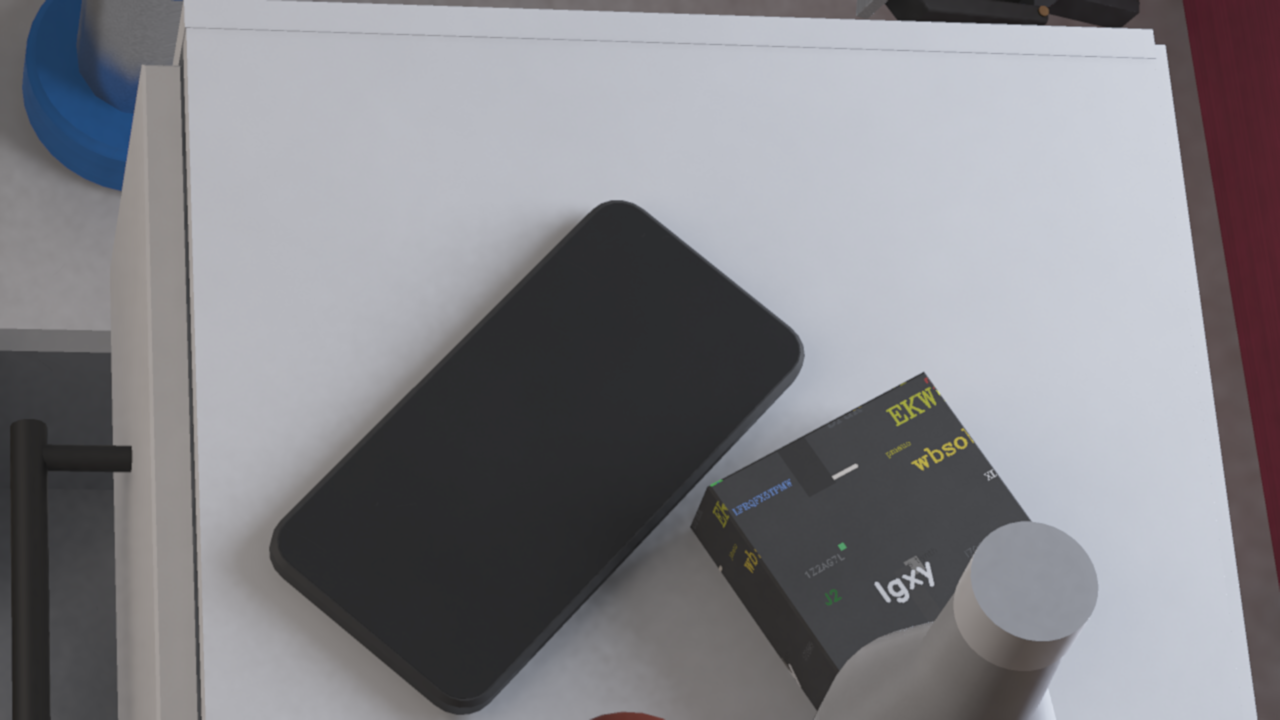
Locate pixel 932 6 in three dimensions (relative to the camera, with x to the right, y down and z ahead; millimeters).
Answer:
(122, -148, 1977)

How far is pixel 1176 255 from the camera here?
1.399 metres

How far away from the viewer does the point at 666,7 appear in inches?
89.09

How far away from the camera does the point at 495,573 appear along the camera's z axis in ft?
4.276

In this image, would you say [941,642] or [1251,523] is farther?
[1251,523]

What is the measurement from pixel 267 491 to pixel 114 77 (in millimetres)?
839

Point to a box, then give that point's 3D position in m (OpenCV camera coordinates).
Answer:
(855, 528), at (0.060, 0.047, 1.307)

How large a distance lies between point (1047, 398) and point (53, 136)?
34.55 inches

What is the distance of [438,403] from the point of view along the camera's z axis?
132.4cm

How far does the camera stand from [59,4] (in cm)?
216.5

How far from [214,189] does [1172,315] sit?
283 mm

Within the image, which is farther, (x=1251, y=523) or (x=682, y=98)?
(x=1251, y=523)

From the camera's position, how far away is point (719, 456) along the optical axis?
1334 millimetres

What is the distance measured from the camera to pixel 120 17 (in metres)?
2.080

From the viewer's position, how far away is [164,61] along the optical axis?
82.83 inches

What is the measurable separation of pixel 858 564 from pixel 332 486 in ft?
0.482

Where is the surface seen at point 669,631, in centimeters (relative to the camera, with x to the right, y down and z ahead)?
(0.8, 7.5, 131.4)

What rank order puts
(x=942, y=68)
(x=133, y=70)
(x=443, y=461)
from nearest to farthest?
(x=443, y=461), (x=942, y=68), (x=133, y=70)
